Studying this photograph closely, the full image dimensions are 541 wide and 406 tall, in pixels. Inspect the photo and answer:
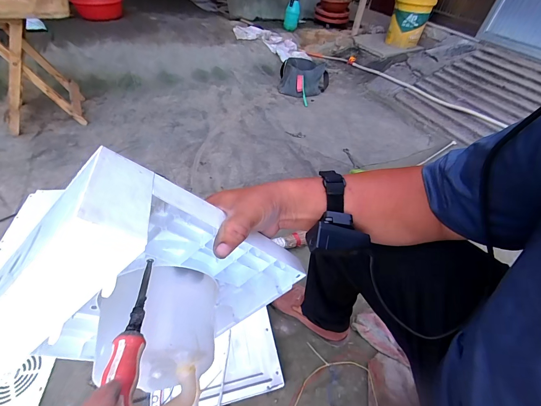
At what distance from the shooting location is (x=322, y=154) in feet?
4.405

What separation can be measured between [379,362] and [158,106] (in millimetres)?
1603

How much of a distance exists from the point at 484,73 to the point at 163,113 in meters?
1.871

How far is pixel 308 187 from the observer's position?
0.322m

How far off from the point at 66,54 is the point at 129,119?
67.4cm

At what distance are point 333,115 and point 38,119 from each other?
1519 millimetres

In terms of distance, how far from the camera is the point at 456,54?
5.491 feet

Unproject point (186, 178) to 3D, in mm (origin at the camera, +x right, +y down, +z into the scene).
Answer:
(-356, -105, 1143)

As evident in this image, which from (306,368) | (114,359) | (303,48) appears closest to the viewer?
(114,359)

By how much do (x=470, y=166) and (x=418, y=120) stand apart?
1.475 m

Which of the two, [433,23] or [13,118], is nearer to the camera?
[13,118]

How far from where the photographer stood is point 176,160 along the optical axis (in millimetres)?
1216

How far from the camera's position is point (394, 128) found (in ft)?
4.917

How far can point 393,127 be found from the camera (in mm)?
1501

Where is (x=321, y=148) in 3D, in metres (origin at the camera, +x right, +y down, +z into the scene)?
(0.259, -0.279, 1.380)

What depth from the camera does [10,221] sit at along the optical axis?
0.891 m

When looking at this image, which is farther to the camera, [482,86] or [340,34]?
[340,34]

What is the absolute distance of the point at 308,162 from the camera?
1278 millimetres

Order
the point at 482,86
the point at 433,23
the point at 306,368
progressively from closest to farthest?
the point at 306,368
the point at 482,86
the point at 433,23

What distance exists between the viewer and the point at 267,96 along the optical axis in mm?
1738

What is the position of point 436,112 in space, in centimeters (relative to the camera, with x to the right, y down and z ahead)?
(95.0, -51.7, 154.2)

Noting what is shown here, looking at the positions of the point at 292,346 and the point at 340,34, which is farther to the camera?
the point at 340,34

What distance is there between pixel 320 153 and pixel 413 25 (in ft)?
4.117
